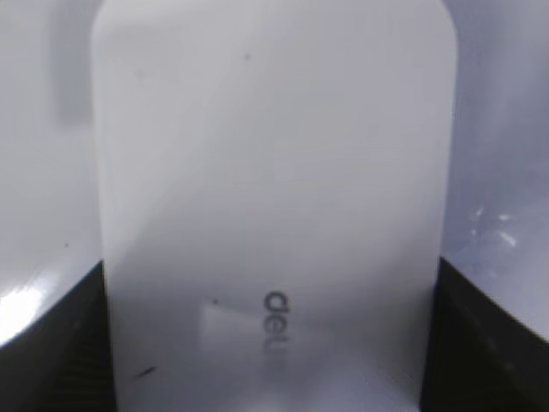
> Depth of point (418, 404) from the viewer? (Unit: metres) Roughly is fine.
0.11 metres
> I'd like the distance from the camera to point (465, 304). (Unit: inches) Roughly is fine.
4 inches
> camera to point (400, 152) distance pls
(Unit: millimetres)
92 millimetres
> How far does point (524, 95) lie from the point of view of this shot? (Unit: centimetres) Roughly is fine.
12 centimetres
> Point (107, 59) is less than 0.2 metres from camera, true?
yes
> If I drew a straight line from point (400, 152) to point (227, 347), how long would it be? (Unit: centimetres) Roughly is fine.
5 centimetres
